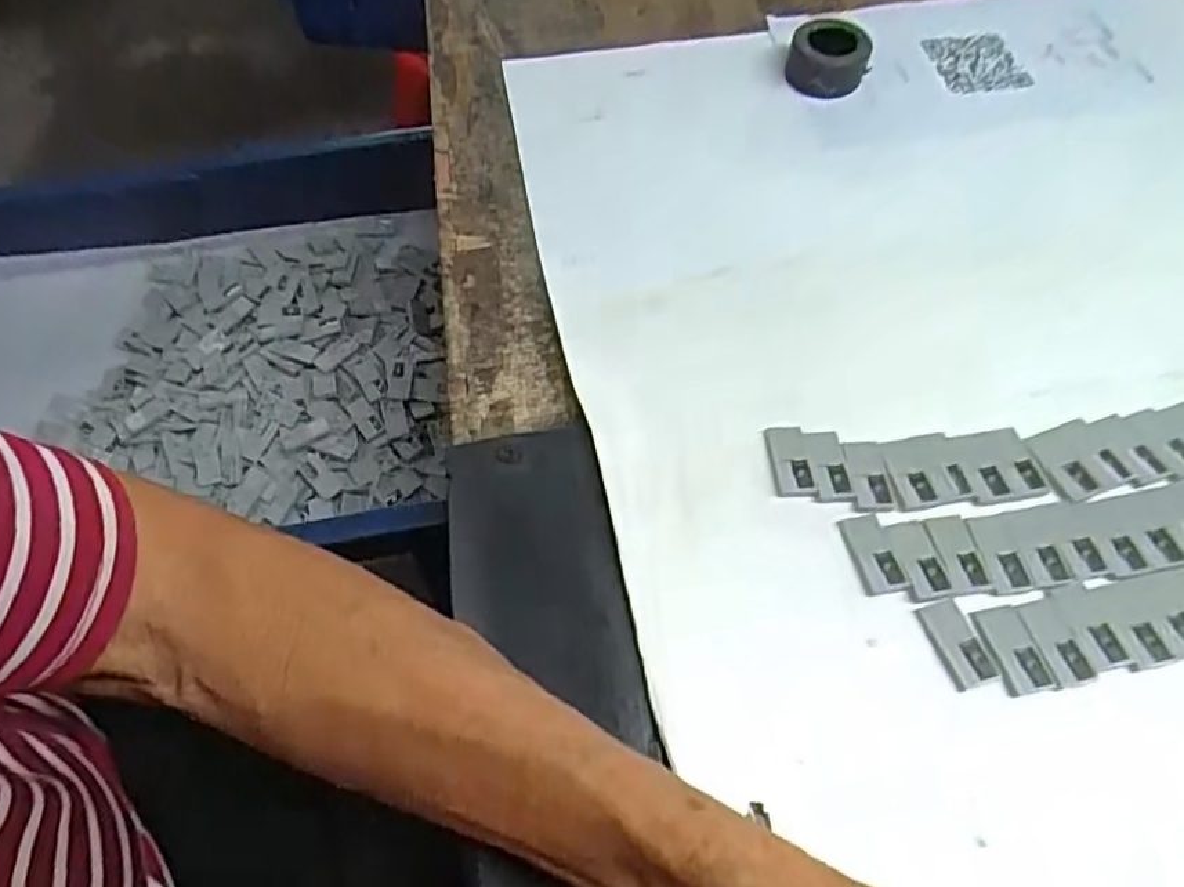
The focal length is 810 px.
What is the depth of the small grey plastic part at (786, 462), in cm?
29.8
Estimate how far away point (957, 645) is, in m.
0.260
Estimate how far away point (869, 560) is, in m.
0.276
